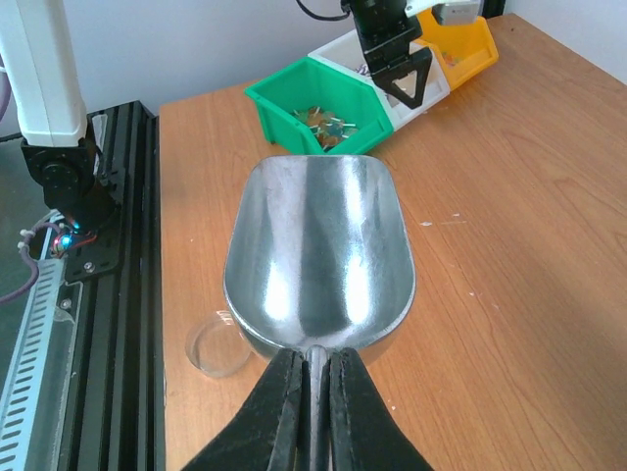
(1) Estimate how far from the lens the point at <412, 203> is. Don't use digits.
Solution: forty-eight centimetres
(2) Tell me how far into the scene the point at <358, 306> sits, measured from the camera. Don't use digits.
Solution: eleven centimetres
(3) How far into the scene is the point at <376, 365>, counting from the camera? Don't use digits.
Solution: thirty-six centimetres
(4) Which is nearer to the camera, would you say: the point at <339, 194> or the point at <576, 340>?
Solution: the point at <339, 194>
(5) camera to the point at <191, 360> distance pls
Don't use digits.
Solution: thirty-nine centimetres
(6) Say how far the point at <191, 360> is from the point at <50, 151>. Don't use digits.
Solution: twenty-eight centimetres
(7) Find the distance between the point at <50, 151> and the camera. Don't use digits.
Solution: forty-two centimetres
